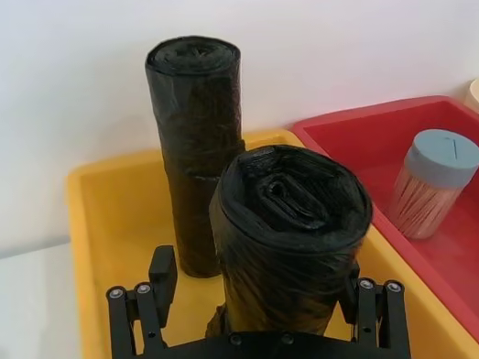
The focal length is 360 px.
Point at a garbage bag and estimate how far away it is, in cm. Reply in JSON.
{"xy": [191, 70], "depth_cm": 17.2}
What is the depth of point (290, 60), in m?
0.283
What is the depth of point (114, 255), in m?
0.305
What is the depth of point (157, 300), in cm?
14.7
